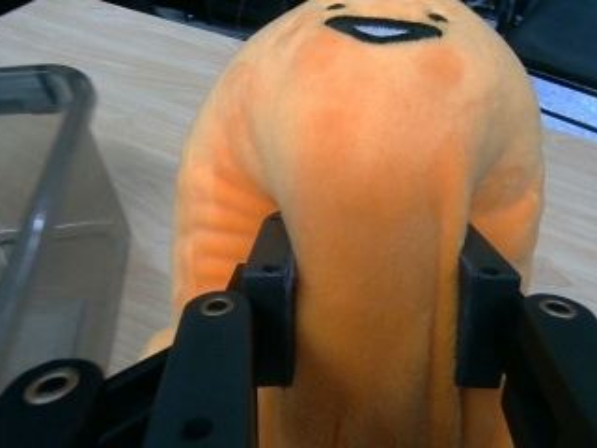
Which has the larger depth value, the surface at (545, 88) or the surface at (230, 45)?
That's the surface at (545, 88).

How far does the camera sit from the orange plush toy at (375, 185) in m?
Depth: 0.078 m.

